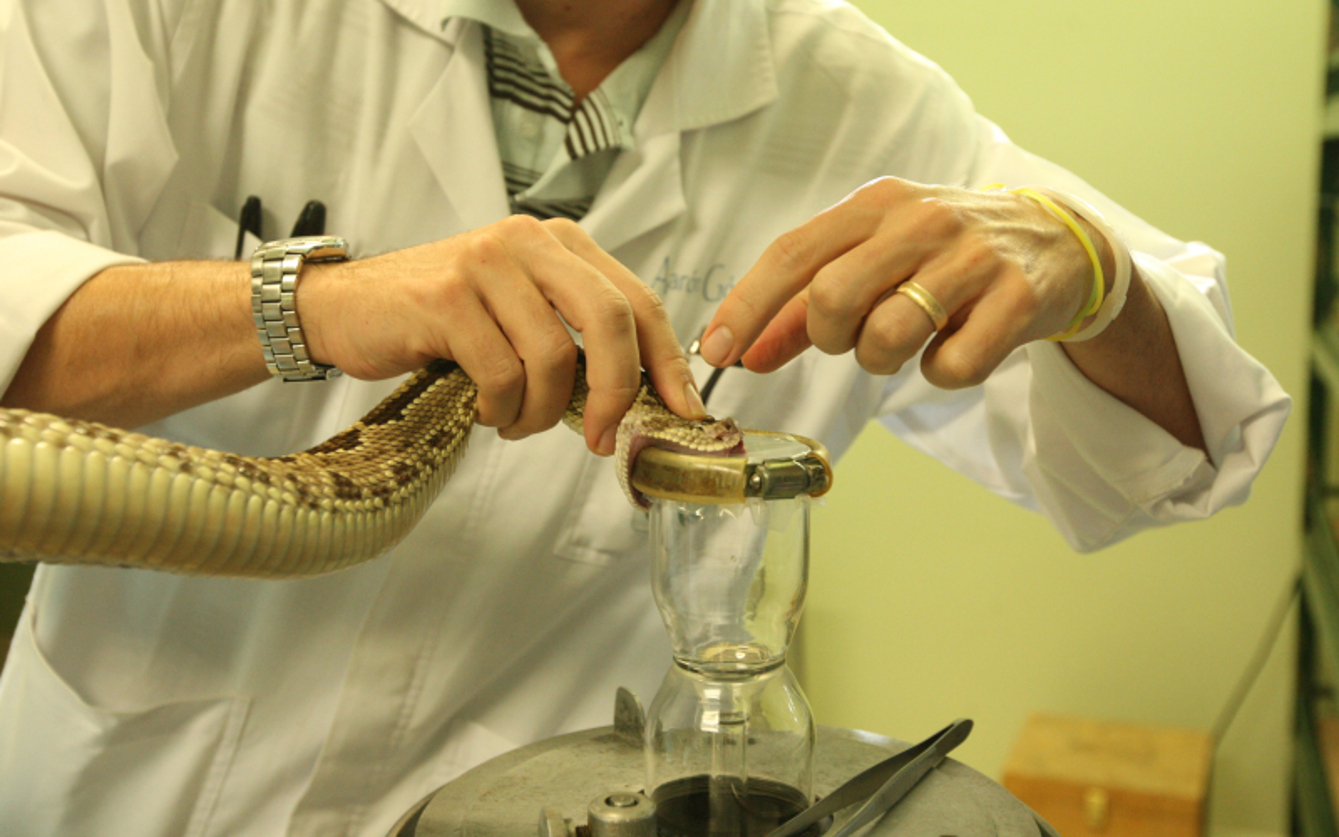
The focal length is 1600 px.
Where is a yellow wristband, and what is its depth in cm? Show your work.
Location: (1087, 246)
Endpoints: (1035, 189), (1092, 315)
Size in pixels = √((1092 − 1035)² + (315 − 189)²) = 138 px
Real size ≈ 6.3 cm
Depth = focal length × real size / size in pixels = 1600 × 6.3 / 138 = 73.0 cm
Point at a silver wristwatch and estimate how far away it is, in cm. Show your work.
Location: (283, 303)
Endpoints: (285, 379), (290, 238)
Size in pixels = √((290 − 285)² + (379 − 238)²) = 141 px
Real size ≈ 6.0 cm
Depth = focal length × real size / size in pixels = 1600 × 6.0 / 141 = 68.1 cm
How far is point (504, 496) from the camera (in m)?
0.86
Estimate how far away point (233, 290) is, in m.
0.70
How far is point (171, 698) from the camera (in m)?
0.82
